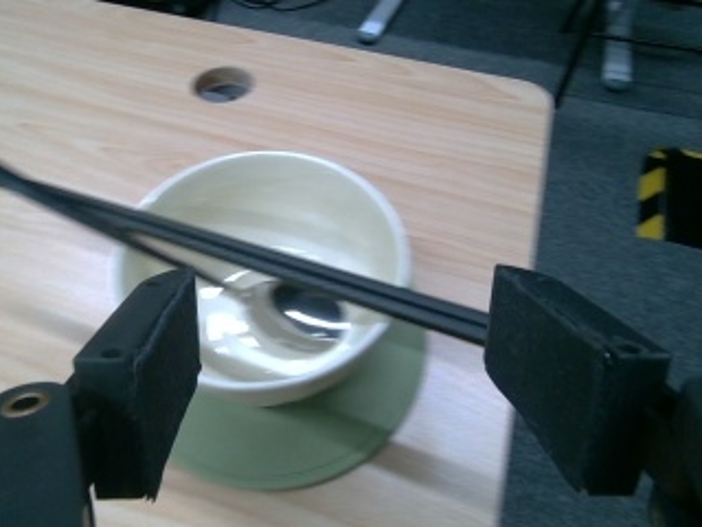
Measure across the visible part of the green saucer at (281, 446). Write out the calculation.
Real size ≈ 11.9 cm
Edges: (181, 466), (420, 380)
Apparent size = √((420 - 181)² + (466 - 380)²) = 254 px
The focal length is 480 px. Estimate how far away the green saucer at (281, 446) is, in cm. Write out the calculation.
Depth = focal length × real size / apparent size = 480 × 11.9 / 254 = 22.5 cm
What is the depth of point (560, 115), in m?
1.372
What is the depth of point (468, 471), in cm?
21.2
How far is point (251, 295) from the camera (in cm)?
23.3
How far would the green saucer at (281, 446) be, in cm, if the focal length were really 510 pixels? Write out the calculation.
Depth = focal length × real size / apparent size = 510 × 11.9 / 254 = 23.9 cm
